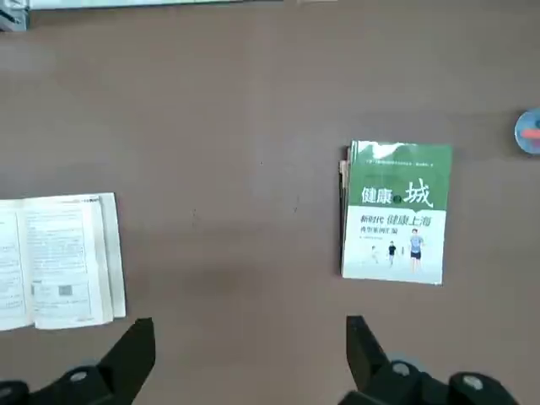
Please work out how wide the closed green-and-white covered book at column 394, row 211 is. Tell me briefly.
Best guess: 18.0 cm.
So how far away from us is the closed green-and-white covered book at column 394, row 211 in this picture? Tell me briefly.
Looks like 56.5 cm.
